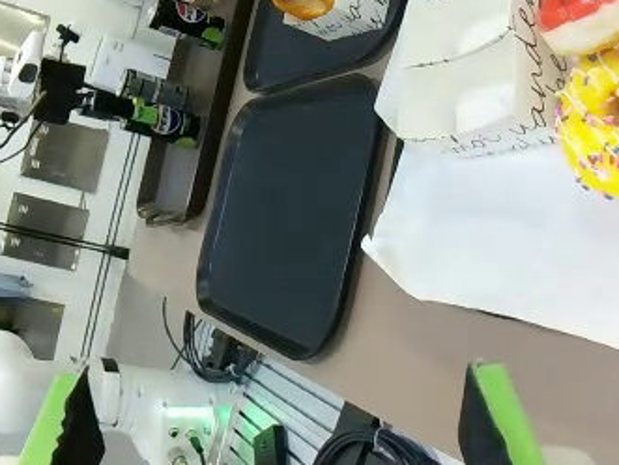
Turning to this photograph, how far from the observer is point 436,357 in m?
0.455

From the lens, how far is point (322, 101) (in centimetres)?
66.9

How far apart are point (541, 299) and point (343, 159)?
290mm

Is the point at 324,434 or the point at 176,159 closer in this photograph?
the point at 324,434

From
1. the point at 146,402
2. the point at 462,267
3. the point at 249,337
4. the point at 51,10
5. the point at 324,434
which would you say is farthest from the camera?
the point at 51,10

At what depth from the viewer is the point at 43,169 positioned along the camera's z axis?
4.145m

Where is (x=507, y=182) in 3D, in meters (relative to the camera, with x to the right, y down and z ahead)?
(0.126, -0.031, 0.417)

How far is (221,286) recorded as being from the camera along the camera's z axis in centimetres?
79.2

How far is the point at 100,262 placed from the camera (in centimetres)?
436.1

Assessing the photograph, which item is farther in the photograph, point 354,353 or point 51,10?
point 51,10

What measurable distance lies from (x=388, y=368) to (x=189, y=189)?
553 mm

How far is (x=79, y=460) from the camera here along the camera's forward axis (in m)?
0.120

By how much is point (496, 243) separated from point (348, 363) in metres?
0.186

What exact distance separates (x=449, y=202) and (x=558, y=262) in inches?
4.20

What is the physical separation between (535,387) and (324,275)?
0.259 m

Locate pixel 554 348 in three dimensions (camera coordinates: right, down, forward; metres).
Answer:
(0.141, 0.068, 0.371)

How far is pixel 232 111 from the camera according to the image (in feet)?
2.939

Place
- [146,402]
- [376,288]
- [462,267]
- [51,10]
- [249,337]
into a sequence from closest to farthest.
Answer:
[462,267], [376,288], [249,337], [146,402], [51,10]

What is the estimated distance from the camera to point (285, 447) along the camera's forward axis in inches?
34.59

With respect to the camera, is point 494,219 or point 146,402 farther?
point 146,402

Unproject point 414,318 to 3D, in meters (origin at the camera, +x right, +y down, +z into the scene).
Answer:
(0.076, 0.063, 0.485)

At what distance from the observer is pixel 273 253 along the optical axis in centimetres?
69.1

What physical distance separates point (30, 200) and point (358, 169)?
3.998m
